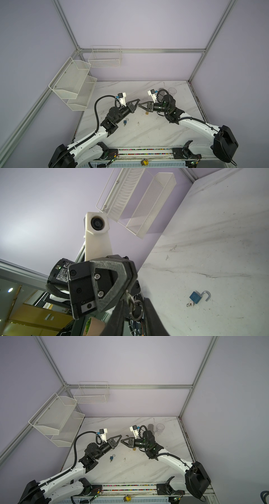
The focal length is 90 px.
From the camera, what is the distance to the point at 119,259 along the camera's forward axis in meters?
0.100

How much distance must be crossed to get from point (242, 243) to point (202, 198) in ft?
1.002

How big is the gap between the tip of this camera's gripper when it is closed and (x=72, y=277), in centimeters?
8.4

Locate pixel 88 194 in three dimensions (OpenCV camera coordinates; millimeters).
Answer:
(-245, -287, 523)

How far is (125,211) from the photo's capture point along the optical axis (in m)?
0.586

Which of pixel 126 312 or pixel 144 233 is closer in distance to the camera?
pixel 126 312

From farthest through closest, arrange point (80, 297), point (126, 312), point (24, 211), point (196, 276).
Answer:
point (24, 211)
point (196, 276)
point (126, 312)
point (80, 297)

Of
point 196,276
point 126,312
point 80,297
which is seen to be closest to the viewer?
point 80,297

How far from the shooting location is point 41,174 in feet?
1.514

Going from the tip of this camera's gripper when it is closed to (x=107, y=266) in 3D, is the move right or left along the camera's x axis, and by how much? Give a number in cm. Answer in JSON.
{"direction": "left", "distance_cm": 2.6}

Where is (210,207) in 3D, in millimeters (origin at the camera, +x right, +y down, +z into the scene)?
(334, -168, 404)

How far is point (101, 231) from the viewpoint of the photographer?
0.520 feet

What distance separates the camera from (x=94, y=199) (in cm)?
53.5

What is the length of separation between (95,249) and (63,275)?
3.75 inches

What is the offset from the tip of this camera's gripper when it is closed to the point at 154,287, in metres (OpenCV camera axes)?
(0.108, 0.133, 0.384)

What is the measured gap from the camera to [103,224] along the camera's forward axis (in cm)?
16.3

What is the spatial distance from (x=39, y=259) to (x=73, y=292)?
65.9 centimetres

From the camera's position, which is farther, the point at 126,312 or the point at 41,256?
the point at 41,256

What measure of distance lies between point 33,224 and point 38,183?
7.81 inches

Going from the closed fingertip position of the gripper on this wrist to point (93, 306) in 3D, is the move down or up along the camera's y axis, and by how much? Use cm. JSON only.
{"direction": "down", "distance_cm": 2.4}

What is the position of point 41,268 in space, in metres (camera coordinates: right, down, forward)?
(-0.572, 0.109, 0.585)

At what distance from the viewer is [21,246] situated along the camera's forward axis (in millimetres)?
532

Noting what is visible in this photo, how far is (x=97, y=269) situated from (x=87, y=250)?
1.76 inches

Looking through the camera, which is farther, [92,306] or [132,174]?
[132,174]

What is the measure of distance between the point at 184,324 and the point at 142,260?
0.451 meters

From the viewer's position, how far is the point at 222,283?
0.261 meters

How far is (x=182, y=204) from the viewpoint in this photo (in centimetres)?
59.0
